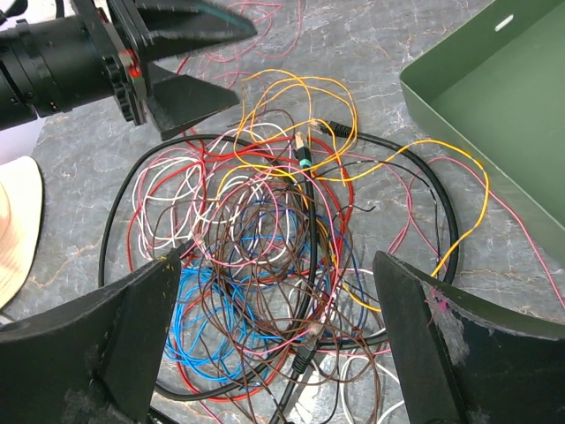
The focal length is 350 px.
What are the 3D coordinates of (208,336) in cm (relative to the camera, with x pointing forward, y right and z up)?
(34.4, -7.2, -12.3)

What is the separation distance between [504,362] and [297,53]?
399 mm

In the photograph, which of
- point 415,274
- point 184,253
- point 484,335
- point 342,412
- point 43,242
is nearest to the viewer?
point 484,335

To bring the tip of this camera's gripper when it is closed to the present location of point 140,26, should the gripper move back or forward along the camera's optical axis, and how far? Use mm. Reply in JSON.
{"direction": "forward", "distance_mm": 47}

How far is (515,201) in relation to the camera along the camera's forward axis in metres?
0.23

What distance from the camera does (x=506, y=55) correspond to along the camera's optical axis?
0.962 ft

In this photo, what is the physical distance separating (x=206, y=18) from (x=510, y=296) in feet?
0.94

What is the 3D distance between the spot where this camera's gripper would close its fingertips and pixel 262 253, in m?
0.18

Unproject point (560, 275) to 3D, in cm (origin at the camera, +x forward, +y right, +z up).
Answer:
(23.8, 19.5, -4.3)

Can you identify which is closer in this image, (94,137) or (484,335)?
(484,335)

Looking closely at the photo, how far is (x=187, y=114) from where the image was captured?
308mm

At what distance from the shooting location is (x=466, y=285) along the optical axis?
0.26 metres

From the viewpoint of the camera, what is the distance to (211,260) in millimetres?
354

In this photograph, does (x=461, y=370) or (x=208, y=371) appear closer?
(x=461, y=370)

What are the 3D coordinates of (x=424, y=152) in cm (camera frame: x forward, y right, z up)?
(30.4, 12.7, 5.3)

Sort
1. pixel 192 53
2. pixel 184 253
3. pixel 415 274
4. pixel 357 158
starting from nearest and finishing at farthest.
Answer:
pixel 415 274
pixel 192 53
pixel 357 158
pixel 184 253

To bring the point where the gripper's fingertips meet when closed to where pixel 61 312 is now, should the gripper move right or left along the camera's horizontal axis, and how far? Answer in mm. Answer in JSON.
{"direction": "left", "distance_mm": 53}

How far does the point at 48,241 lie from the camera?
0.52 metres

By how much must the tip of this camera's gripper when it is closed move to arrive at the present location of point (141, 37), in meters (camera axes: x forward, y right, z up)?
(0.047, -0.078, 0.121)

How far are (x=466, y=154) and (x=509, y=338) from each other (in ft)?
0.72

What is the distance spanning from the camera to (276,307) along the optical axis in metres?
0.32

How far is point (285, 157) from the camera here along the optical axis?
35.6cm

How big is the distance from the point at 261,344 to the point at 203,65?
36.6 cm

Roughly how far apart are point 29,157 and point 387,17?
2.033ft

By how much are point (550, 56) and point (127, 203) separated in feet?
1.55

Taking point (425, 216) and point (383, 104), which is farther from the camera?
point (383, 104)

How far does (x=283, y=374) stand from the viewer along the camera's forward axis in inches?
11.98
